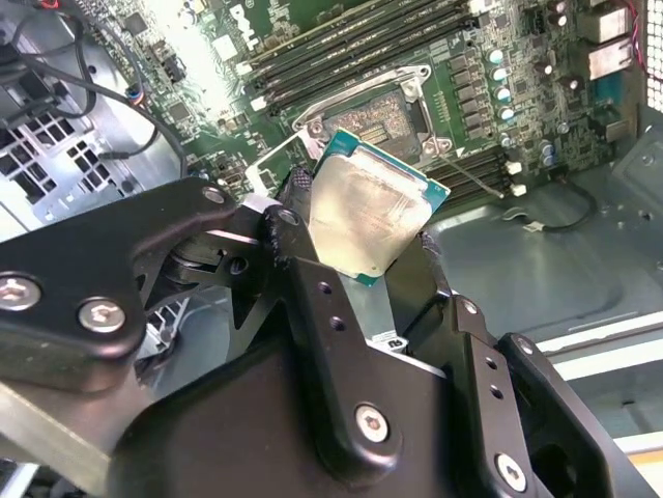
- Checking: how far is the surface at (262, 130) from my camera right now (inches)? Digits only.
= 11.9
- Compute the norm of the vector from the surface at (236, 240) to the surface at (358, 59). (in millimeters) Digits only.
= 211
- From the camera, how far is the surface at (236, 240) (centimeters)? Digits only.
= 10.4
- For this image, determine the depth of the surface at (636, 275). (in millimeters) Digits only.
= 228
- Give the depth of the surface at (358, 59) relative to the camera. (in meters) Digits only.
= 0.270
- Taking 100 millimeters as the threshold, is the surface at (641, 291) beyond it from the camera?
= Yes.
